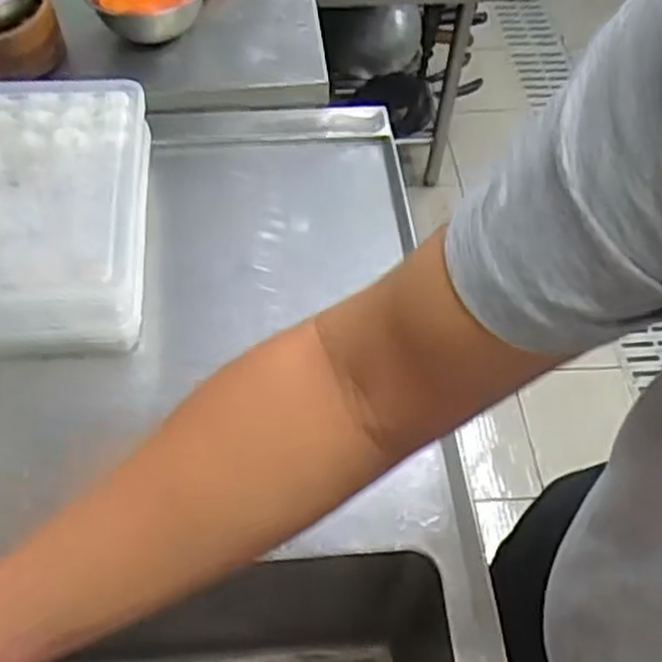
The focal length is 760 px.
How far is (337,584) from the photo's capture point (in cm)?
77.9

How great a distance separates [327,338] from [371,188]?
1.717ft

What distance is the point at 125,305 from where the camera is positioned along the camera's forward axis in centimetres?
66.4

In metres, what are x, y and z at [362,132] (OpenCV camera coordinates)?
(0.037, -0.238, 0.928)

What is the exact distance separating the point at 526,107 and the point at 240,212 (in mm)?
1895

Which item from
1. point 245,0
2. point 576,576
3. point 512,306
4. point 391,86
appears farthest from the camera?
point 391,86

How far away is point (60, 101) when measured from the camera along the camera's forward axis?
2.617 feet

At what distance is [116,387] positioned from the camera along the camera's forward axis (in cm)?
72.6

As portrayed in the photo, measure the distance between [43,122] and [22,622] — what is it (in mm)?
578

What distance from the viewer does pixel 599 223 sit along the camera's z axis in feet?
0.856

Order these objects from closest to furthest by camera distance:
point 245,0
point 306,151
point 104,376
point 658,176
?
point 658,176
point 104,376
point 306,151
point 245,0

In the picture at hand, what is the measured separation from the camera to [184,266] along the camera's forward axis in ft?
2.617

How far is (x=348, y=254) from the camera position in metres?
0.823

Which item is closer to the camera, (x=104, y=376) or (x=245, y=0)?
(x=104, y=376)

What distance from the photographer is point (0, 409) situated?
2.283 ft

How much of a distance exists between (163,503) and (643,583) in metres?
0.223

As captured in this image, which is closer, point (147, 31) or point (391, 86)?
point (147, 31)

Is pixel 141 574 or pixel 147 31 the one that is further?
pixel 147 31

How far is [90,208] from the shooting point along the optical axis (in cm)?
70.9

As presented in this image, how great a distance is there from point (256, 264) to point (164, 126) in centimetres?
21.2

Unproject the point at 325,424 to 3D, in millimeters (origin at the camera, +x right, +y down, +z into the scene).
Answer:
(-3, 44, 356)

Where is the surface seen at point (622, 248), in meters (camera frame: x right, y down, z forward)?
(0.097, -0.027, 0.261)

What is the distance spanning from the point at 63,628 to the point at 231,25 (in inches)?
32.77
